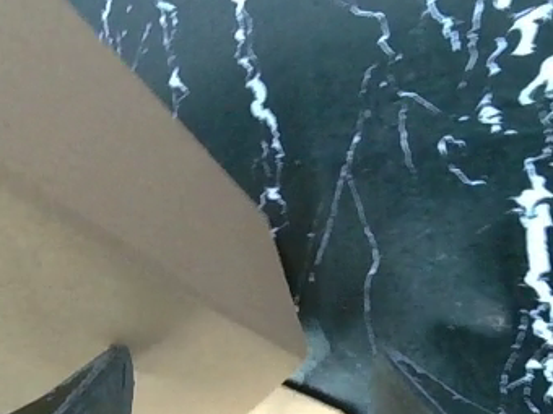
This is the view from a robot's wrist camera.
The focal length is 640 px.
- I'm trying to tell which is farther from the camera, the spot at <163, 278> or the spot at <488, 309>.
= spot at <488, 309>
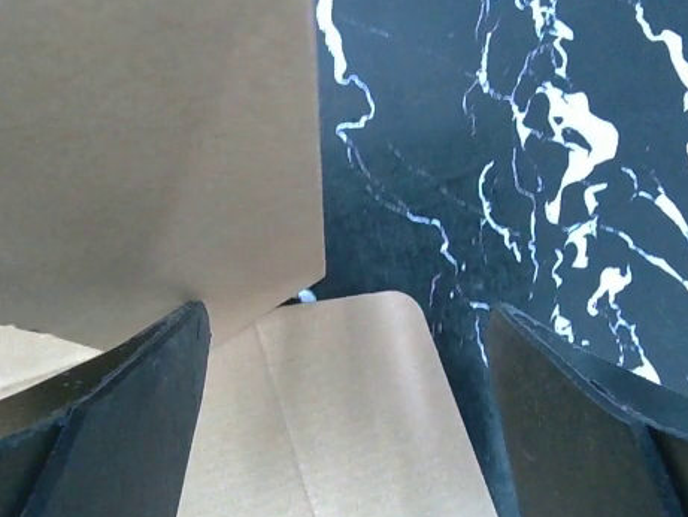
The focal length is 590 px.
- I'm trying to tell which is farther from the camera, the spot at <141, 444> or the spot at <354, 136>.
= spot at <354, 136>
